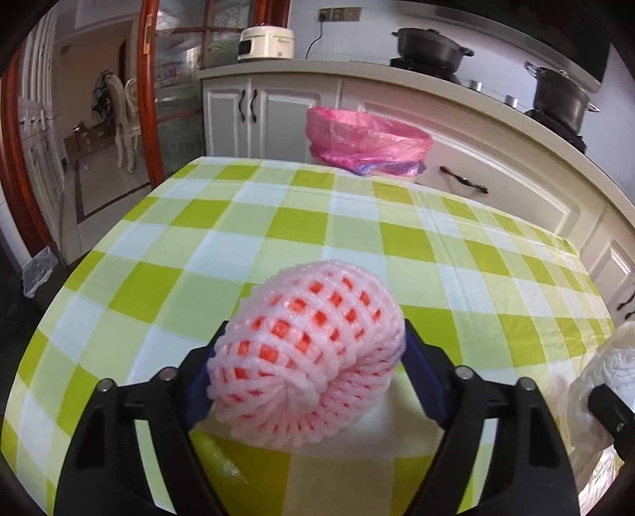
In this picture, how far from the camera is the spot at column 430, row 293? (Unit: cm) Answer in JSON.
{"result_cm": 19.3}
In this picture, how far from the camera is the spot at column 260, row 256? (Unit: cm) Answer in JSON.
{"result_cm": 20.7}
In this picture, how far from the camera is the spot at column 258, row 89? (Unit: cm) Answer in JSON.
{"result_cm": 68.7}
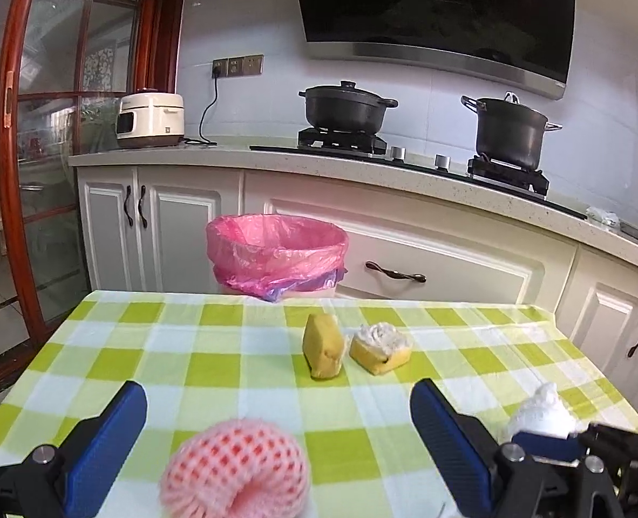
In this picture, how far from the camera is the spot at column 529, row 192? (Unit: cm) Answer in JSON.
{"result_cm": 69.2}
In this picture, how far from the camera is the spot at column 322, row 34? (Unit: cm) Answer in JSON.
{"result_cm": 97.2}
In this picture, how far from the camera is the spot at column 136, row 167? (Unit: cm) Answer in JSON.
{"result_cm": 85.2}
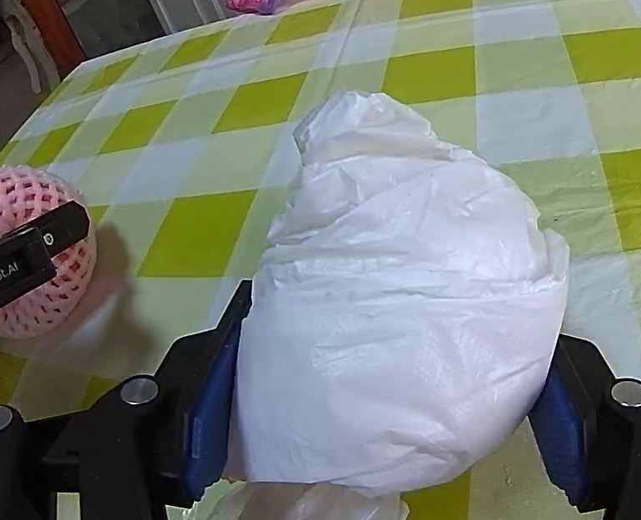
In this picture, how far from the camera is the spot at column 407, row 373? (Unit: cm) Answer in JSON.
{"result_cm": 8.1}
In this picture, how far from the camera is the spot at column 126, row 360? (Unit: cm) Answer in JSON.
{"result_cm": 22.3}
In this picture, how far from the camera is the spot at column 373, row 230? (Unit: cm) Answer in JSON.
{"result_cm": 8.3}
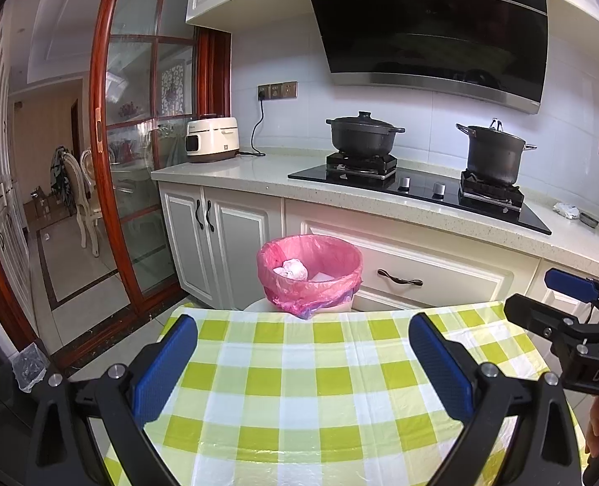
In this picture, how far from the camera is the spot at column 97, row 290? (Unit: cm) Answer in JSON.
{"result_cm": 147.6}
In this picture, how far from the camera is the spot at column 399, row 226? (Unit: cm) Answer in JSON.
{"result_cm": 60.0}
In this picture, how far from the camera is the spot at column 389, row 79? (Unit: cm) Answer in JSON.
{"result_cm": 85.1}
